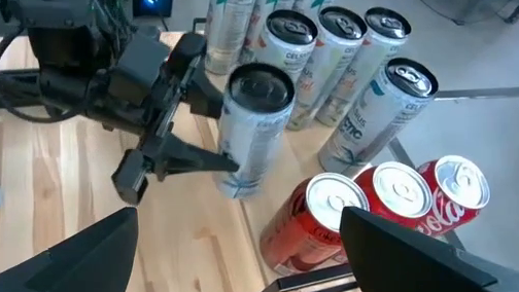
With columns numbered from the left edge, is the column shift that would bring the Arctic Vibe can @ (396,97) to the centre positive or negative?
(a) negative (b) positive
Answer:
a
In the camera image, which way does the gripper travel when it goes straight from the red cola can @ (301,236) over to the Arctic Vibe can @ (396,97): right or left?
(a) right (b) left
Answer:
a
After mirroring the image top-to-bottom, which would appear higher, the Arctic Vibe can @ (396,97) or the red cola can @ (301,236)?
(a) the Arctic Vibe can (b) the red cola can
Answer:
b
